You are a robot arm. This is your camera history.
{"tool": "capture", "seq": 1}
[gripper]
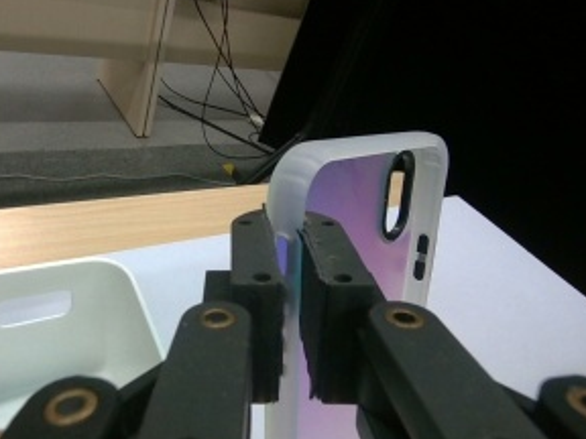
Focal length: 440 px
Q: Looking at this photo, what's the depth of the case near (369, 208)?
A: roughly 7.1 inches
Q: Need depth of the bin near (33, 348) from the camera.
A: roughly 9.6 inches
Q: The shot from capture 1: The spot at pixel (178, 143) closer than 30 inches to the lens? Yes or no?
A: no
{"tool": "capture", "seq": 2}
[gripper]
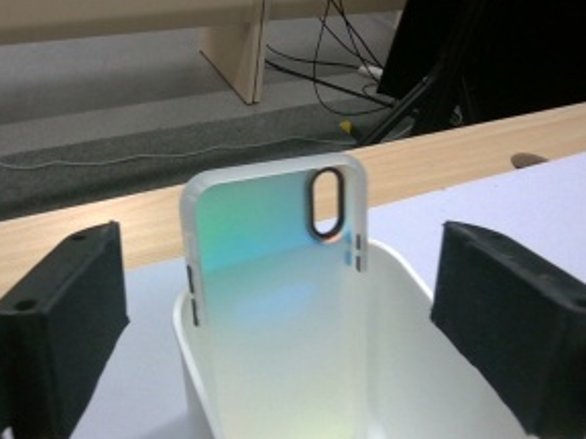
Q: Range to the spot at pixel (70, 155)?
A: roughly 51.9 inches
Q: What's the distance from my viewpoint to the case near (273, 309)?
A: roughly 7.3 inches
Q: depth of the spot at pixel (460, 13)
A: roughly 50.7 inches
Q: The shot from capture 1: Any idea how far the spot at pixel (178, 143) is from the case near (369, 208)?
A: roughly 65.6 inches
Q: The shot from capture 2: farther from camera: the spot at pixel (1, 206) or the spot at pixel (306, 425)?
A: the spot at pixel (1, 206)
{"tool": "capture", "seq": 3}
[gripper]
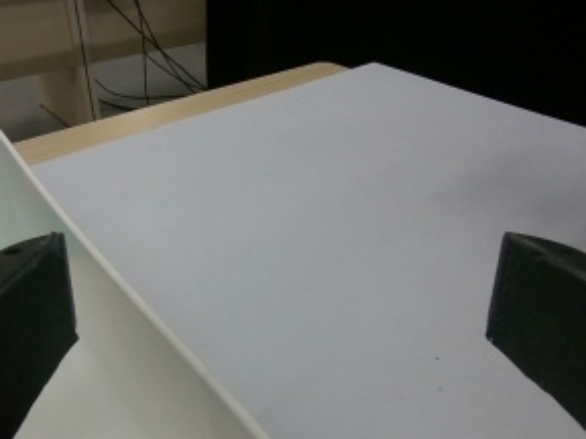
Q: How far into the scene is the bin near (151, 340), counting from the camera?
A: roughly 5.7 inches
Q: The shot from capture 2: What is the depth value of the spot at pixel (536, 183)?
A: roughly 16.5 inches
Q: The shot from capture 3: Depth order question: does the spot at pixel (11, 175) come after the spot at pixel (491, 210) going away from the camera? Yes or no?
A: no
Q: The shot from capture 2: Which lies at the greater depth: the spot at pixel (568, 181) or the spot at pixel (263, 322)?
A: the spot at pixel (568, 181)
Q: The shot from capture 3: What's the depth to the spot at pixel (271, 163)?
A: roughly 16.5 inches
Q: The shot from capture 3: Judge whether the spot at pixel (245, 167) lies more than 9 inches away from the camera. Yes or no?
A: yes
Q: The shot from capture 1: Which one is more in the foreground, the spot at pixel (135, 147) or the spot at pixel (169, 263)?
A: the spot at pixel (169, 263)
